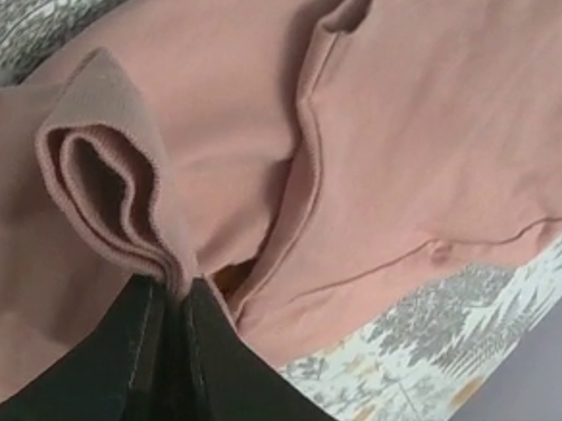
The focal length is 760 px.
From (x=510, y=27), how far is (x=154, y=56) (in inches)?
6.16

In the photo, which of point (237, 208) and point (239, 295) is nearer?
point (237, 208)

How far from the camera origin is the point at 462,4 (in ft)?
0.905

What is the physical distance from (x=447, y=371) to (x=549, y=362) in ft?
0.469

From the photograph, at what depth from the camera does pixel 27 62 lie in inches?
7.23

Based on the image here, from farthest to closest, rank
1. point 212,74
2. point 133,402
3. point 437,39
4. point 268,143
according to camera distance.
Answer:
1. point 437,39
2. point 268,143
3. point 212,74
4. point 133,402

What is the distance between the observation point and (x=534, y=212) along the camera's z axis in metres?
0.392

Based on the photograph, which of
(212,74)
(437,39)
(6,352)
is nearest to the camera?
(6,352)

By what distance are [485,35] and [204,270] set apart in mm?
137

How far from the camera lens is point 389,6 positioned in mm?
250

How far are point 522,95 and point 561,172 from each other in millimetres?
62

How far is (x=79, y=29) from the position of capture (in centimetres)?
18.8

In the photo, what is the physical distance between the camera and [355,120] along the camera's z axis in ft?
0.895

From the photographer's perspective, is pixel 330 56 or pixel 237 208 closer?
pixel 330 56

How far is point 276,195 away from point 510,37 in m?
0.111

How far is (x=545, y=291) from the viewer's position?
634mm

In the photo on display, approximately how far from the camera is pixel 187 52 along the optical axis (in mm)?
209

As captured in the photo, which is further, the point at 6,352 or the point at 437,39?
the point at 437,39

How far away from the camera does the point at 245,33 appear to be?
220mm

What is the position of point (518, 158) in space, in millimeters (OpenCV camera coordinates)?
(110, -24, 371)

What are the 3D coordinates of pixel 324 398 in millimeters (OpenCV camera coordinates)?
(26, 117, 477)

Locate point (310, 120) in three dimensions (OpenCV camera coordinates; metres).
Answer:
(0.009, -0.030, 0.250)

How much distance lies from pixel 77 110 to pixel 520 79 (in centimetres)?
24.7
